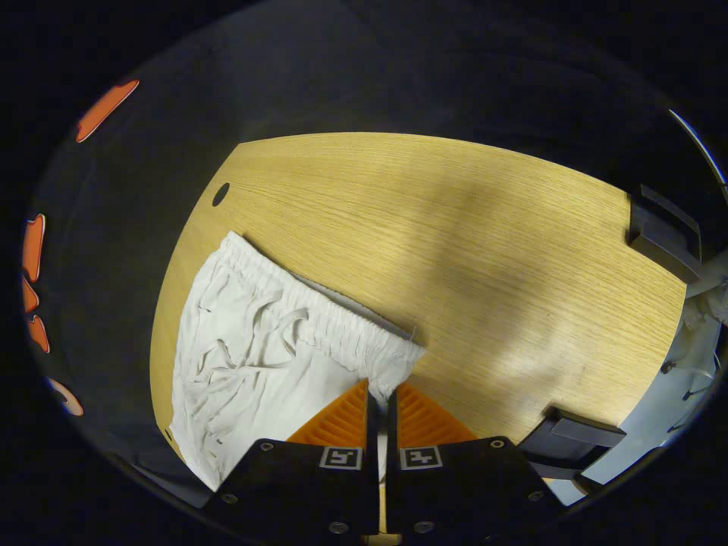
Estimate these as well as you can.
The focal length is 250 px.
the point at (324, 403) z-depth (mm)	159
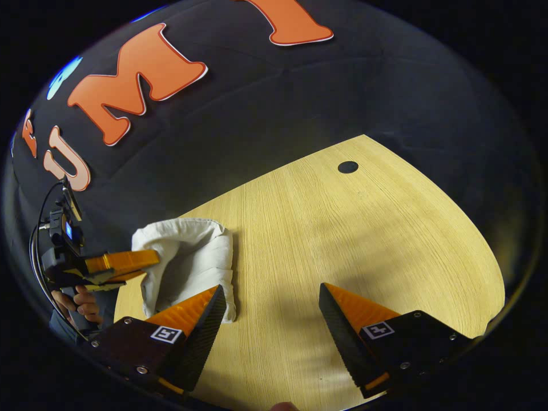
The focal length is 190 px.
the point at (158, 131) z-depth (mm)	377
